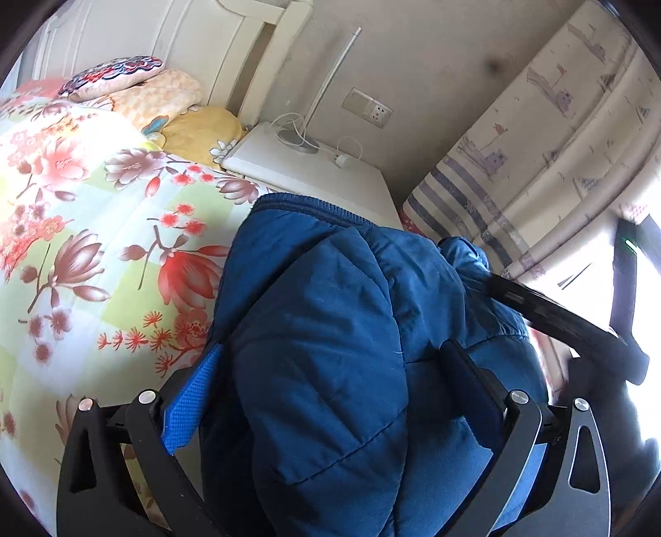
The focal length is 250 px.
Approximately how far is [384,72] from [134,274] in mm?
931

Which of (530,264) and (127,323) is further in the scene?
(530,264)

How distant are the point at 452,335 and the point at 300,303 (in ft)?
0.236

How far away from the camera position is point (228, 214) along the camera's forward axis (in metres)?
0.216

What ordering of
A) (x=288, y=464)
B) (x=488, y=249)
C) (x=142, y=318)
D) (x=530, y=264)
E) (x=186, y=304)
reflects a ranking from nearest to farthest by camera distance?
1. (x=288, y=464)
2. (x=142, y=318)
3. (x=186, y=304)
4. (x=530, y=264)
5. (x=488, y=249)

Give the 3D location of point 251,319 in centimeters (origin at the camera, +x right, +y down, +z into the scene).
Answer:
(-3.3, 2.0, 10.1)

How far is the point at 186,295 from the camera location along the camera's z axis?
0.151 metres

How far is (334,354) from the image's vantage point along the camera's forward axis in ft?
0.282

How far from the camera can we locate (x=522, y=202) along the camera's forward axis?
49.2 centimetres

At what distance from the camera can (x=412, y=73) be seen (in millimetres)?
661

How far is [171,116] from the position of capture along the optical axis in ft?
1.672

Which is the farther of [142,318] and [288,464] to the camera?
[142,318]

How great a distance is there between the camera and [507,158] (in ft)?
1.858

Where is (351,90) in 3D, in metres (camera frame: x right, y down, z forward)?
(0.069, -0.637, 0.723)

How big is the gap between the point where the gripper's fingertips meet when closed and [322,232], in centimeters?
5.6

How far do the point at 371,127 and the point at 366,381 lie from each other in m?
0.954

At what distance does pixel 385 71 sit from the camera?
66.5 centimetres

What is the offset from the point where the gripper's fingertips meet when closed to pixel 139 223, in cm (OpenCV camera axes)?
(-15.5, -7.4, 3.0)

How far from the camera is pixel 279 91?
0.708 metres

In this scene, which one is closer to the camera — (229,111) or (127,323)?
(127,323)

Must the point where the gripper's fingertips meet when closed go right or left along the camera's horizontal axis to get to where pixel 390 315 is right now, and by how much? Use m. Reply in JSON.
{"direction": "right", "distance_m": 0.024}

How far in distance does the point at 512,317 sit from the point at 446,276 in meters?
0.048

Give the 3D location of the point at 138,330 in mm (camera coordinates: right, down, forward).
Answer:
(-117, 35, 119)

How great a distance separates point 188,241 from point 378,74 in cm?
87.1

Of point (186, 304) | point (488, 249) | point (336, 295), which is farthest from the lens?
point (488, 249)

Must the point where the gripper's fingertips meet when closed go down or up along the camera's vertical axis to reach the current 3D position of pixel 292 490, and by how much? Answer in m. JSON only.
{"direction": "down", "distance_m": 0.035}

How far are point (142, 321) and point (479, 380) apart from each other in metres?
0.178
